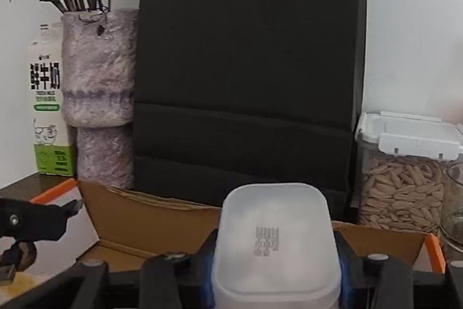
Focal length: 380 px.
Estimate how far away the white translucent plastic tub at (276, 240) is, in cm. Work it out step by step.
True span ~ 3.6 cm
Edges: (212, 262), (339, 262)
Span in pixels = 339 - 212 = 127 px
Distance = focal length * true span / span in pixels = 380 * 3.6 / 127 = 10.8 cm
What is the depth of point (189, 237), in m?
0.320
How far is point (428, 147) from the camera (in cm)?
33.2
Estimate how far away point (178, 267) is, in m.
0.096
